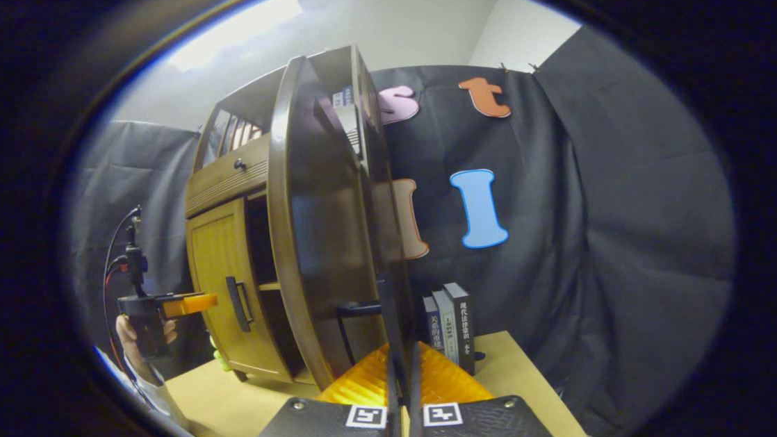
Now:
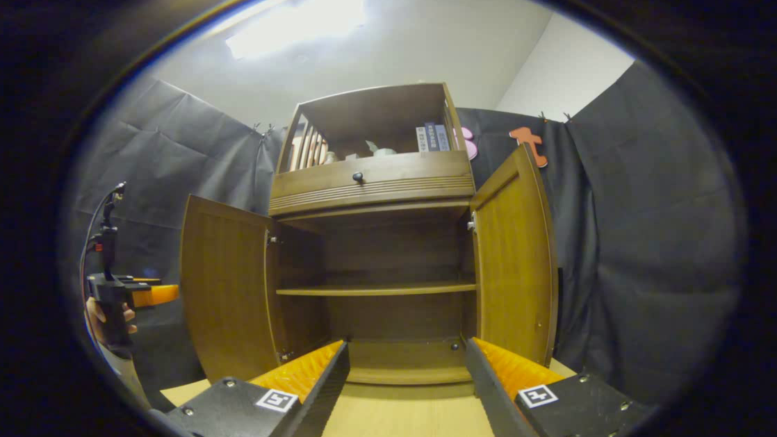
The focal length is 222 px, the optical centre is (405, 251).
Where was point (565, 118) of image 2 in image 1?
[531, 68]
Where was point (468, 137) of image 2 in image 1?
[407, 95]
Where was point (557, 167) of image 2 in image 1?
[524, 117]
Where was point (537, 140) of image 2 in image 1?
[496, 90]
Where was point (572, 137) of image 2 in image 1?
[541, 86]
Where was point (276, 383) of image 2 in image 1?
on the gripper
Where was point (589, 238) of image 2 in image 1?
[571, 198]
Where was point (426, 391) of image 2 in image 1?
hidden
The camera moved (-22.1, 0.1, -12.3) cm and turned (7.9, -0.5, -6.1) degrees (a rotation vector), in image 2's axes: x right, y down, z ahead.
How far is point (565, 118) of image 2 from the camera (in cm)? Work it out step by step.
Match in image 1: (531, 68)
Lens distortion: too large to triangulate
Estimated depth ≈ 91.7 cm
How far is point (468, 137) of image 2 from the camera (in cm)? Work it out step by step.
Match in image 1: (407, 95)
Lens distortion: too large to triangulate
Estimated depth ≈ 95.4 cm
